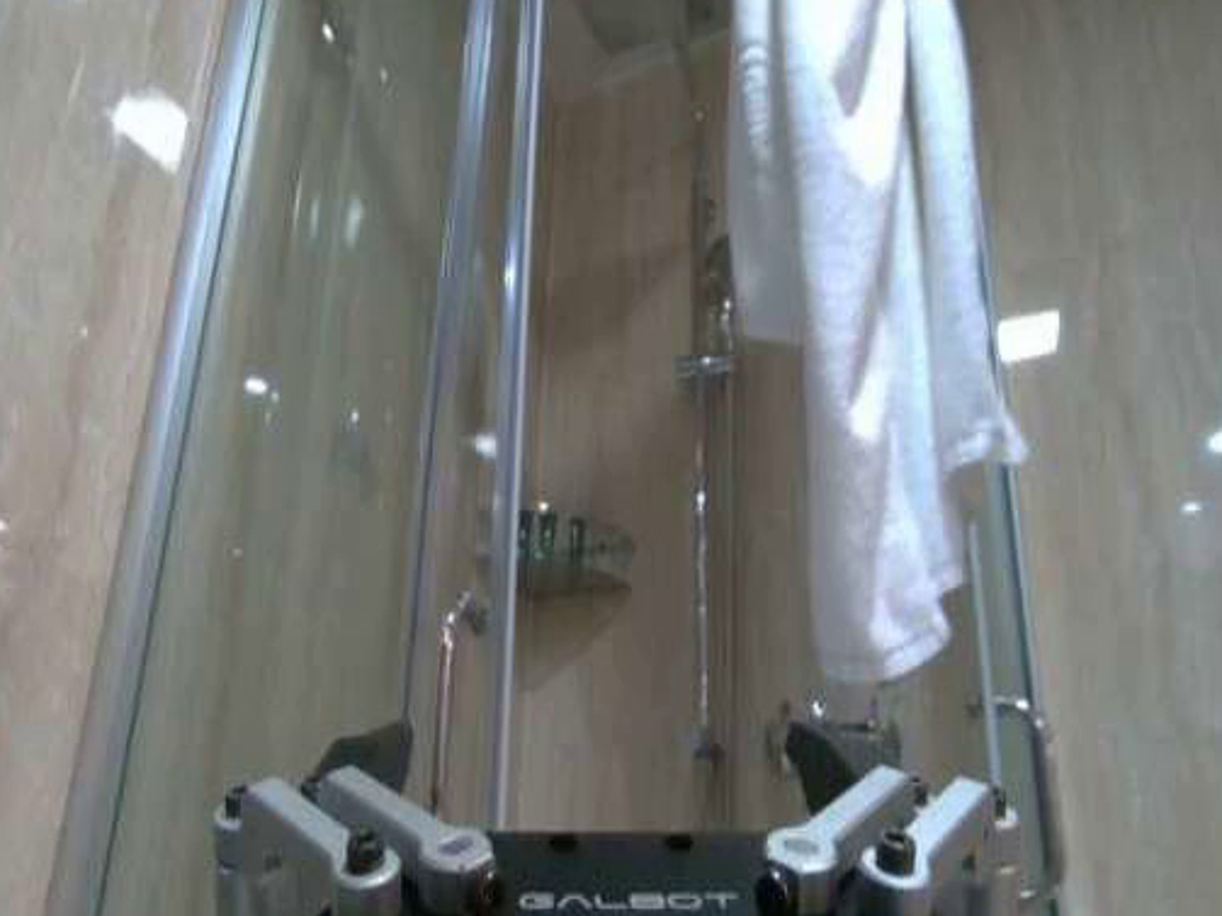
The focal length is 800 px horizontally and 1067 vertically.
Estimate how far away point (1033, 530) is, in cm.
123.1
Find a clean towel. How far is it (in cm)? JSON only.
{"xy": [853, 190], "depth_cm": 65.4}
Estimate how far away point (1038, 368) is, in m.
1.29
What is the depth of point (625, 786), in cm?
144.9
